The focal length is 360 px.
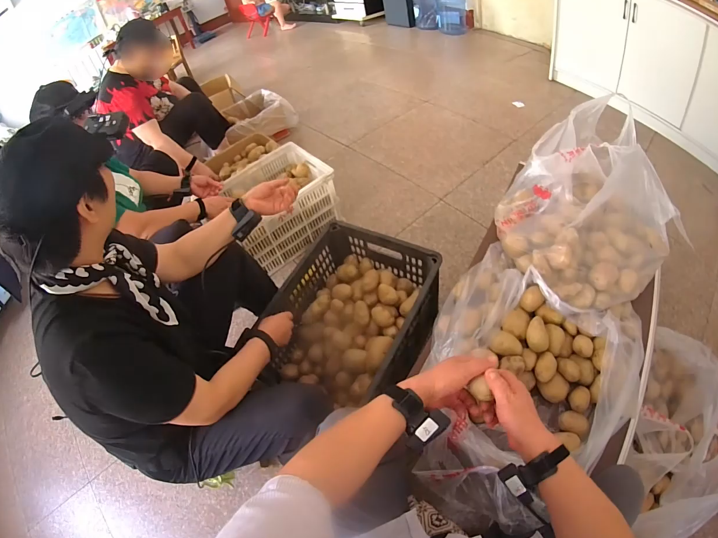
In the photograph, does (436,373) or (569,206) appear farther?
(569,206)

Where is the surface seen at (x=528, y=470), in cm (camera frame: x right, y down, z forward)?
(24.1, 28.2, 40.7)

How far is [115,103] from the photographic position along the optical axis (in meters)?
1.18

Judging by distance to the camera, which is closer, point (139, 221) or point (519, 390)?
point (519, 390)

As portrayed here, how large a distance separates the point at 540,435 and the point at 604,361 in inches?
10.76

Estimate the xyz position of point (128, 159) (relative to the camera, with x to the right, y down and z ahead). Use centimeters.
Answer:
(-110.1, -53.2, 140.0)

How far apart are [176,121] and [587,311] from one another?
1.86 metres

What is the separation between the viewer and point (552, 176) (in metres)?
0.84

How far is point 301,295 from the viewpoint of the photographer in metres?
1.02

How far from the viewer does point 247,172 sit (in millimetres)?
1382

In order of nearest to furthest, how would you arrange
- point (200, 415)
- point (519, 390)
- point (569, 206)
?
point (519, 390), point (200, 415), point (569, 206)

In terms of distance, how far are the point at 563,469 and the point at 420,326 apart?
646mm

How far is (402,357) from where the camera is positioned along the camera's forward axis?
36.77 inches

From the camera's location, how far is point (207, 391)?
549 mm

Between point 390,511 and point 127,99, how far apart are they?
1.67 meters

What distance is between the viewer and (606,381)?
54.4 cm

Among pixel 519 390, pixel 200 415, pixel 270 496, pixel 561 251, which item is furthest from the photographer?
pixel 561 251

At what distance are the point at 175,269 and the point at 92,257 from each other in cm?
27.5

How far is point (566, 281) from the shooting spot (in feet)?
2.34

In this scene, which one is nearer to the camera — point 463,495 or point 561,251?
point 463,495

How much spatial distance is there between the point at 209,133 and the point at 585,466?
1952 millimetres

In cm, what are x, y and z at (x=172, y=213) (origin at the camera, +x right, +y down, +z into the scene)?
(-58.9, -17.6, 101.5)

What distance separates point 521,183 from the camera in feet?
2.97
